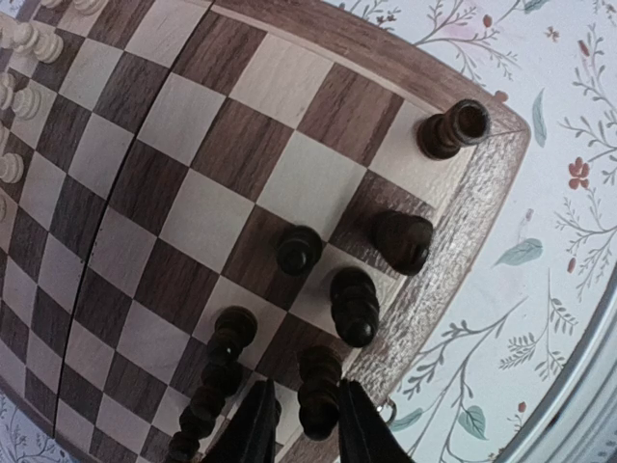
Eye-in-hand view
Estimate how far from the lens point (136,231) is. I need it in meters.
Approximately 0.122 m.
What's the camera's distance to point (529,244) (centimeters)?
About 13.8 cm from the camera.
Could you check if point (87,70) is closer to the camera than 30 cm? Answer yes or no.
yes
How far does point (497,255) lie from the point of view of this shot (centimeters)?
Approximately 13.9 cm.
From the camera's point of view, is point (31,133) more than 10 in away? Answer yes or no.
no
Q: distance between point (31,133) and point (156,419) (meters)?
About 0.157 m apart.
